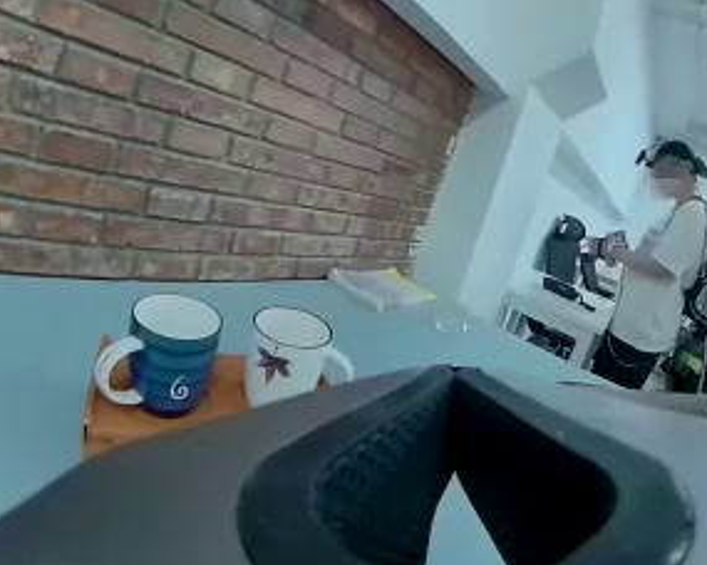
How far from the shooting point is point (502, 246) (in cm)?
123.6

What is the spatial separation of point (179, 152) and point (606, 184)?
9.497 feet

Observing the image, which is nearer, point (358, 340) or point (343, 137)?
point (358, 340)

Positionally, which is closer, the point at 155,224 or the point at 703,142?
the point at 155,224

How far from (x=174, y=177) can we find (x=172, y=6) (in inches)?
10.93

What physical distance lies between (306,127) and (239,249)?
28.5 centimetres

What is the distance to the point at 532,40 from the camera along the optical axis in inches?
35.42

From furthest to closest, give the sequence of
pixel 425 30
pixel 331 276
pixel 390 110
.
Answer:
pixel 331 276
pixel 390 110
pixel 425 30

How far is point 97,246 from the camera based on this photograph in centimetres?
59.1

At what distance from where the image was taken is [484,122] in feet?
3.43

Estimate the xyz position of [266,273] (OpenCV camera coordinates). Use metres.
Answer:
(-0.193, -0.016, 0.856)

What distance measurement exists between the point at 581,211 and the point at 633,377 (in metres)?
1.89

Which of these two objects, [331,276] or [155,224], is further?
[331,276]

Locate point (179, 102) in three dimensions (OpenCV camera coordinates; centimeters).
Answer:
(-29.7, -27.7, 56.3)

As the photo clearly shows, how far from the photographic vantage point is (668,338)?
122.8 cm

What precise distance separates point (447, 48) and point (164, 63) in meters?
0.64

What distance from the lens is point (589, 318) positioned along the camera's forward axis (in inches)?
54.15

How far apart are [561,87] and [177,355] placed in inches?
49.09

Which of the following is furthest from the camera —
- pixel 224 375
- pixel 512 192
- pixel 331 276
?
pixel 512 192

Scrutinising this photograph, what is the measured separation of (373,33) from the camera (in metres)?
0.72

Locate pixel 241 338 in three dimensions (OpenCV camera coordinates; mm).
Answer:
(-181, 93, 632)

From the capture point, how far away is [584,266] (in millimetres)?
2638

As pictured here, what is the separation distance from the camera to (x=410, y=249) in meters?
1.20
